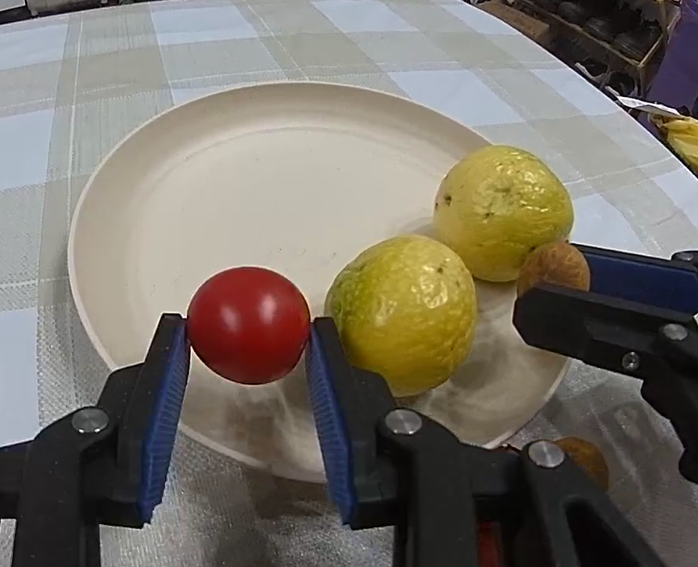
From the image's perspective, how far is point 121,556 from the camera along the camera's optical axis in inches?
4.92

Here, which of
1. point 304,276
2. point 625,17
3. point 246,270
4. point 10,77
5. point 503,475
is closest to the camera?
point 503,475

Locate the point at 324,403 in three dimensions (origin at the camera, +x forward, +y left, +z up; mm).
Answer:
(93, 4, -24)

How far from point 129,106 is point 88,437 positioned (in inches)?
10.22

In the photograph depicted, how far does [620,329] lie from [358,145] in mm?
188

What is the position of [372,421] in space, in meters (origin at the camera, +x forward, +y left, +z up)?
(0.084, -0.005, -0.025)

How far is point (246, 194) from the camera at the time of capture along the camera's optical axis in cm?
22.2

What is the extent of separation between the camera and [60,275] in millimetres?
185

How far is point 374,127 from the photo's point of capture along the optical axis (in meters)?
0.26

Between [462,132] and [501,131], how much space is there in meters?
0.05

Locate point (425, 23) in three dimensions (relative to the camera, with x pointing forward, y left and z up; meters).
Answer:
(0.394, -0.080, 0.233)

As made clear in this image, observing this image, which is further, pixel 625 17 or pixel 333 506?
pixel 625 17

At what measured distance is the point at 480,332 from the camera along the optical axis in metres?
0.20

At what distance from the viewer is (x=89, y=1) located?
1.46m

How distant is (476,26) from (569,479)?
0.46 metres

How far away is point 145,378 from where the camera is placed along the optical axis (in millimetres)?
87

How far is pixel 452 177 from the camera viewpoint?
0.21 metres

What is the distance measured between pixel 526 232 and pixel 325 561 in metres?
0.14

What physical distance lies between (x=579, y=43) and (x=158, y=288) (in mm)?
1901

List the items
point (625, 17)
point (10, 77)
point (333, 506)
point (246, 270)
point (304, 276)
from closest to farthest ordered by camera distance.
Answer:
point (246, 270), point (333, 506), point (304, 276), point (10, 77), point (625, 17)

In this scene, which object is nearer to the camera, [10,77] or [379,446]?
[379,446]

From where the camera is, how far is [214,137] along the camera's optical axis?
9.31 inches

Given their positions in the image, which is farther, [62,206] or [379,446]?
[62,206]
